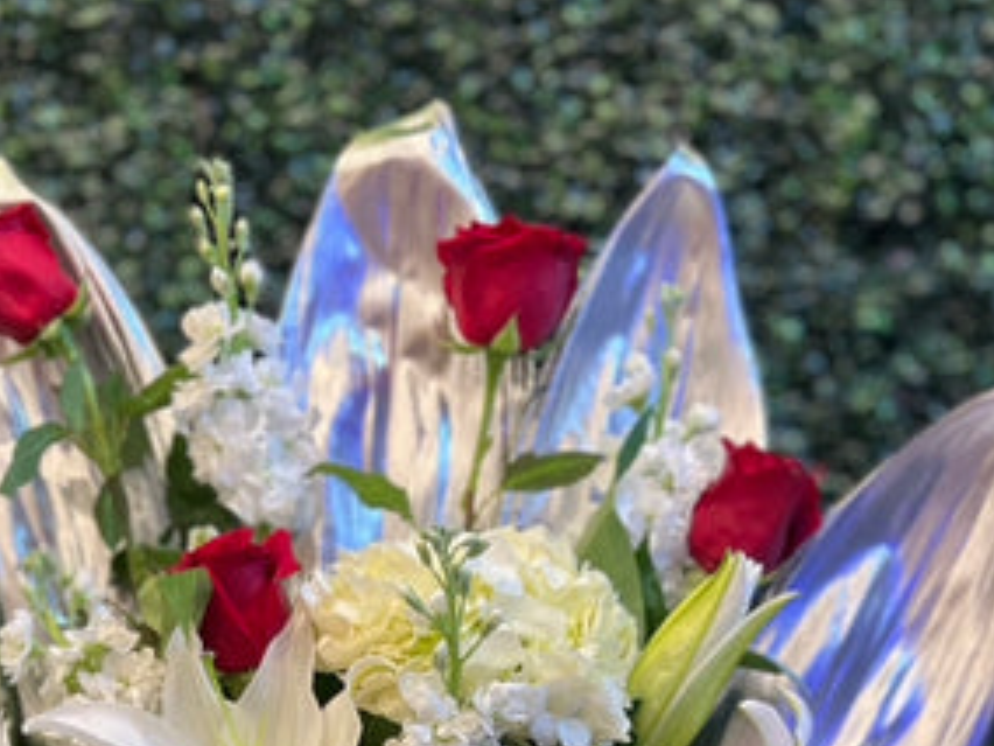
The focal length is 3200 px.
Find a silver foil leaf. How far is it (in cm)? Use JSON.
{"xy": [386, 327], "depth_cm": 137.2}
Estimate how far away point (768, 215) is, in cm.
163.7
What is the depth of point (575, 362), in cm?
136.5
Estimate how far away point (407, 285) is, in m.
1.37
